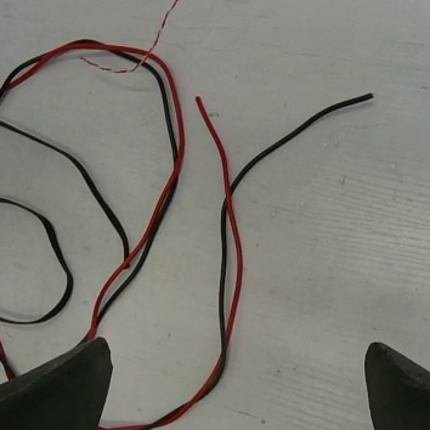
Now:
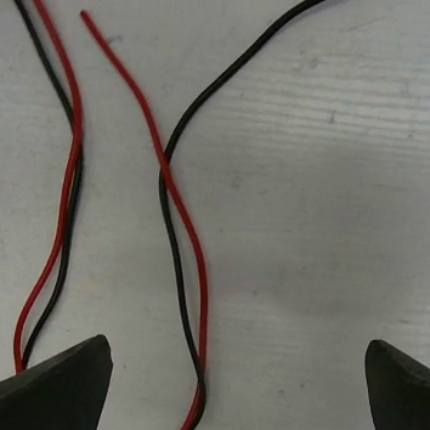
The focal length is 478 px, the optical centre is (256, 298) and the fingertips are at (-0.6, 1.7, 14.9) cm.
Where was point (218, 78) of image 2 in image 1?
[274, 144]
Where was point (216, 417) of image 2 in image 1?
[228, 385]
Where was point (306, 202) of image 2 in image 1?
[319, 233]
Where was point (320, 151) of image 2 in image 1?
[332, 200]
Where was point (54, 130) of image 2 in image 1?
[162, 164]
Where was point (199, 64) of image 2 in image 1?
[264, 136]
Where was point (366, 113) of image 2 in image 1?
[366, 180]
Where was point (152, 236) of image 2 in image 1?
[210, 242]
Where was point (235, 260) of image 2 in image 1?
[263, 267]
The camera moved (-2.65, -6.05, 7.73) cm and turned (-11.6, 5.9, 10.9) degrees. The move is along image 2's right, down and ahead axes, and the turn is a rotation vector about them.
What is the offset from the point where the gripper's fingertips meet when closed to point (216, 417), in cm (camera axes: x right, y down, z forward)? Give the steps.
Same point in image 1: (228, 385)
Lens distortion: small
Corrected for the turn = (228, 385) rotated by (11.6, -5.9, -10.9) degrees = (187, 297)
Shift in y = 297 - 417 = -120 px
Pixels from centre = 297 - 298 = -1 px
Depth = (focal length × move down - pixels from centre × move ahead) / shift = (478 × (-6.05) - (-1) × 7.73) / (-120) = (-2891.9 - (-7.73)) / (-120) = -2884.17 / (-120) = 24.0 cm
Right of the camera = (x - centre x) × depth / focal length = (216 - 256) × 24.0 / 478 = -2.0 cm
Down from the camera = (y - centre y) × depth / focal length = (417 - 298) × 24.0 / 478 = 6.0 cm
From the fingertips = (right, down, depth) - fingertips = (-2.0, 6.0, 24.0) - (-0.6, 1.7, 14.9) = (-1.4, 4.3, 9.1) cm
Between the fingers? no
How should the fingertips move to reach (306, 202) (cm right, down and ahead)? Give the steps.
Same point in image 1: (319, 233)
Lens distortion: small
Corrected for the turn = (319, 233) rotated by (11.6, -5.9, -10.9) degrees = (248, 125)
Shift in y = 125 - 202 = -77 px
Pixels from centre = 125 - 298 = -173 px
Depth = (focal length × move down - pixels from centre × move ahead) / shift = (478 × (-6.05) - (-173) × 7.73) / (-77) = (-2891.9 - (-1337.29)) / (-77) = -1554.61 / (-77) = 20.2 cm
Right of the camera = (x - centre x) × depth / focal length = (306 - 256) × 20.2 / 478 = 2.1 cm
Down from the camera = (y - centre y) × depth / focal length = (202 - 298) × 20.2 / 478 = -4.1 cm
From the fingertips = (right, down, depth) - fingertips = (2.1, -4.1, 20.2) - (-0.6, 1.7, 14.9) = (2.7, -5.8, 5.3) cm
Between the fingers? no
